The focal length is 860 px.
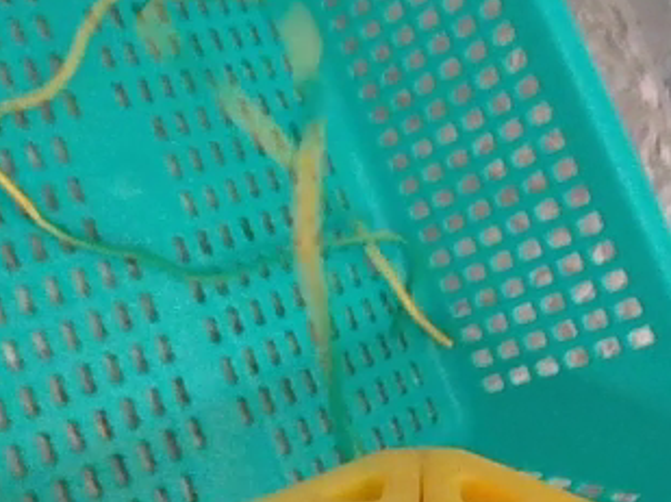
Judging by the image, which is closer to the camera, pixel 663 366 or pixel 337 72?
pixel 663 366

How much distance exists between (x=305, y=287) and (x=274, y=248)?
0.061 feet

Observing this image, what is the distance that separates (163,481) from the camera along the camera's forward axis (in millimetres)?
285

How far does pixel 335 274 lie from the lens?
33.5 cm

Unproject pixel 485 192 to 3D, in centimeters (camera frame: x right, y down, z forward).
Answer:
(5.6, -2.2, 31.6)

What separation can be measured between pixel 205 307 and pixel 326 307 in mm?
48

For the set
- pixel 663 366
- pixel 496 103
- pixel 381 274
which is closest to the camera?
pixel 663 366

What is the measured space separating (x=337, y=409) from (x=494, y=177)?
10.3 centimetres

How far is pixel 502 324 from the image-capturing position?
0.327 meters

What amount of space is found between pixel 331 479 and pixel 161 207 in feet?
0.774

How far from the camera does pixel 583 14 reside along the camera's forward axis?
45.7 centimetres

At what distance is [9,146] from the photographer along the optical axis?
0.949 feet

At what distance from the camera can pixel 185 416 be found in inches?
11.58

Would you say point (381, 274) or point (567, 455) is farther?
point (381, 274)

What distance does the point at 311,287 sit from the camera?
328mm

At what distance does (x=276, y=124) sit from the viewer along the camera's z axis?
1.116 ft

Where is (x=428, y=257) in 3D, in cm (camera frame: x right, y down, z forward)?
(3.8, 0.2, 34.5)

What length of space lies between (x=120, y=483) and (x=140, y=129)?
0.397 feet

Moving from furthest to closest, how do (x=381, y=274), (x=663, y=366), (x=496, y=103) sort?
(x=381, y=274)
(x=496, y=103)
(x=663, y=366)

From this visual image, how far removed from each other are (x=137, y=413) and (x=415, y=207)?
0.433ft

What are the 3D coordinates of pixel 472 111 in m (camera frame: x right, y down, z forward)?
(0.051, -0.052, 0.313)

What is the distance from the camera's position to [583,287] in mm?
300

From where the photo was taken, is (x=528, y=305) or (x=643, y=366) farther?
(x=528, y=305)
